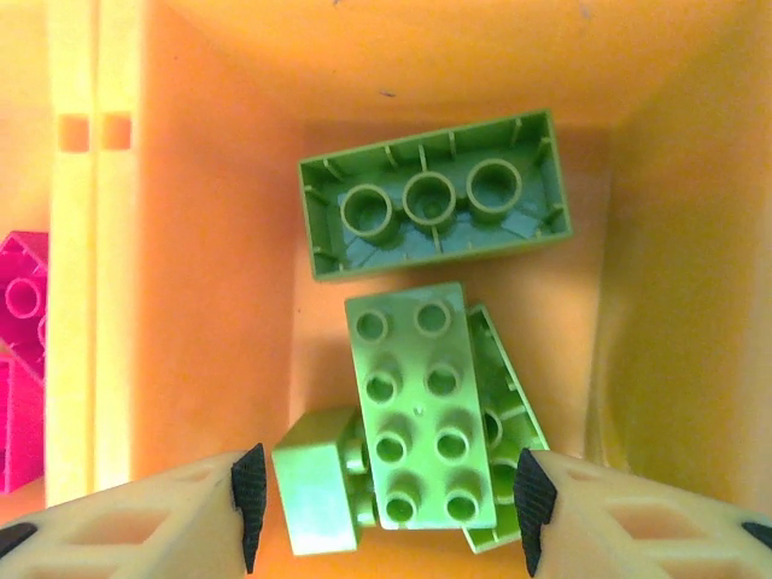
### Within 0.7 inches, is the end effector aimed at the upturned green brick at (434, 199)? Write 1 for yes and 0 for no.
0

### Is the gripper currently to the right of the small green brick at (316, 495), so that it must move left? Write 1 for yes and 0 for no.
1

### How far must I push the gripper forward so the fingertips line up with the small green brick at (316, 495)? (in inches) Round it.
1 inch forward.

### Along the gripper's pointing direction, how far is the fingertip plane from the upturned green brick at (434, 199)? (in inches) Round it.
Roughly 2 inches ahead of the tips.

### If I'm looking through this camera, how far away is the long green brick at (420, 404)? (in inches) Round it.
5 inches.

